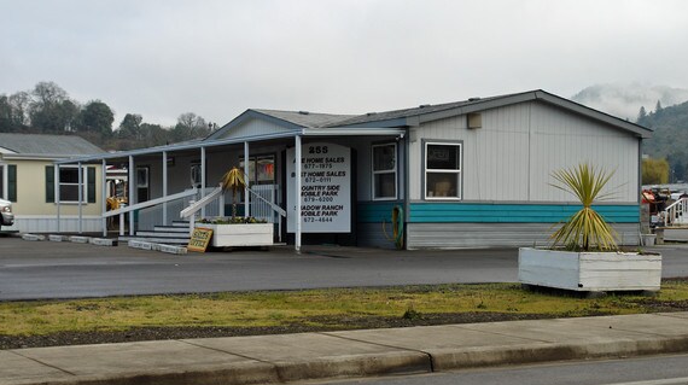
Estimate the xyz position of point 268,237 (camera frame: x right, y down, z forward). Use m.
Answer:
(-1.90, 1.13, 25.94)

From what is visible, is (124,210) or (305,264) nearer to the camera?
(305,264)

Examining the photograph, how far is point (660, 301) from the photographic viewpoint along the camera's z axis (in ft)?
50.3

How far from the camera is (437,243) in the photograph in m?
27.2

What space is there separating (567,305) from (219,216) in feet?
51.0

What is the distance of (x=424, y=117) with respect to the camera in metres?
26.8

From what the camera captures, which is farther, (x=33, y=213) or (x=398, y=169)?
(x=33, y=213)

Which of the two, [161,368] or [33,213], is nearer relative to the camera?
[161,368]

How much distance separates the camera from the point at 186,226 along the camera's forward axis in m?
28.3

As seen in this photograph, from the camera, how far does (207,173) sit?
117 ft

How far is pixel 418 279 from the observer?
1837 cm

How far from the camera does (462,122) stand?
2778cm

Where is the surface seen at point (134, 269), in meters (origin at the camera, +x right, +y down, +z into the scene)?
(-4.01, 1.48, 19.70)

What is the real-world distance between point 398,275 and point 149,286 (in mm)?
4878

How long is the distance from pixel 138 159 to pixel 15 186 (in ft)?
18.2

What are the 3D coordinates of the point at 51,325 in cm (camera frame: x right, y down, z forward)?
(-335, 152, 1180)

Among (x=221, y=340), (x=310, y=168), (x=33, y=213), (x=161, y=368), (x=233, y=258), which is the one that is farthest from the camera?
(x=33, y=213)

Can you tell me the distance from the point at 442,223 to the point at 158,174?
1628cm

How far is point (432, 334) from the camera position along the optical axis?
37.8ft

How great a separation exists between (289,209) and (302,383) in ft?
63.0

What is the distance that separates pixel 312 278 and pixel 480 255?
815cm

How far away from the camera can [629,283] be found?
15.6 metres

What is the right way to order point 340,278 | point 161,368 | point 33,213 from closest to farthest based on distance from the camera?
point 161,368 → point 340,278 → point 33,213
